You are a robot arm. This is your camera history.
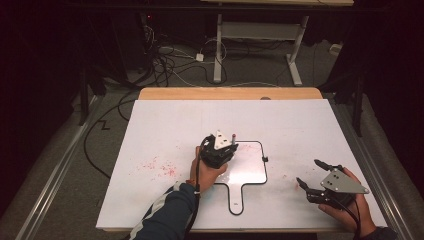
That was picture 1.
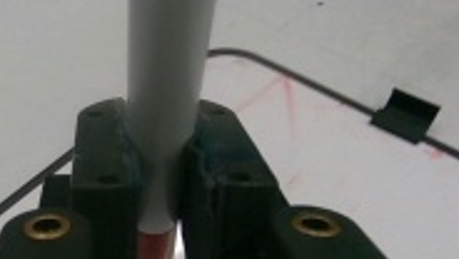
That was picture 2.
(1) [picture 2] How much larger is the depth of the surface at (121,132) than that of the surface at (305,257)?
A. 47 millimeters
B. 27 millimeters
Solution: B. 27 millimeters
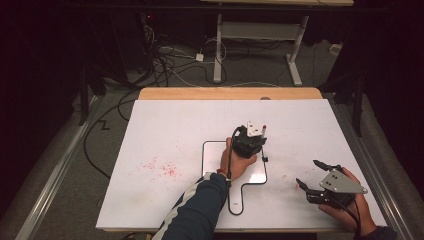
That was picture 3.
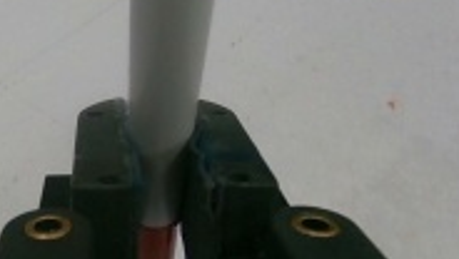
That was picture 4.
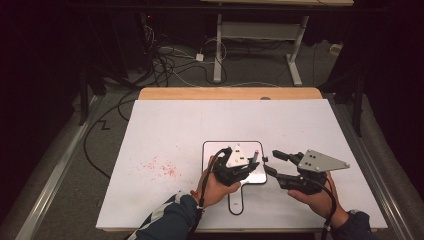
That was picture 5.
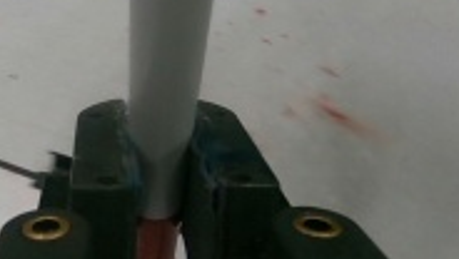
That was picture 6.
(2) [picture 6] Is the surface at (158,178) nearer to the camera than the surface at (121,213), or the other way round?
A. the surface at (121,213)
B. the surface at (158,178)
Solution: A. the surface at (121,213)
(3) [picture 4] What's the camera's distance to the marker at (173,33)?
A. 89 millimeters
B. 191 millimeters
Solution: A. 89 millimeters
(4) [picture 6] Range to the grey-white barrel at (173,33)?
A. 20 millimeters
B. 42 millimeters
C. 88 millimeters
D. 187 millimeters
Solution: C. 88 millimeters
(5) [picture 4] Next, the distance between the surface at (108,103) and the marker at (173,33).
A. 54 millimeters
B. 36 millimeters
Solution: B. 36 millimeters
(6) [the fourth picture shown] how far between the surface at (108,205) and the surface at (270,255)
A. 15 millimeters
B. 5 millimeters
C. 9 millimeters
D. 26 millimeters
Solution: D. 26 millimeters
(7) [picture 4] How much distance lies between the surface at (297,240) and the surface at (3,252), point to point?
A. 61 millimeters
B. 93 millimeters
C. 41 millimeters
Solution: C. 41 millimeters
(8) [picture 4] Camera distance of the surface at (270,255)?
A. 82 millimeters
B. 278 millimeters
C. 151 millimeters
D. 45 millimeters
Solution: A. 82 millimeters
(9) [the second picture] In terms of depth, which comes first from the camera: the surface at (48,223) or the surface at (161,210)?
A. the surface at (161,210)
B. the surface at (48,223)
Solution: B. the surface at (48,223)
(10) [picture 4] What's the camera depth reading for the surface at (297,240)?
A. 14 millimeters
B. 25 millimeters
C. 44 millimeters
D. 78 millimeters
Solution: D. 78 millimeters
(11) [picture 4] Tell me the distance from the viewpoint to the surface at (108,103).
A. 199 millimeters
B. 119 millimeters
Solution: B. 119 millimeters
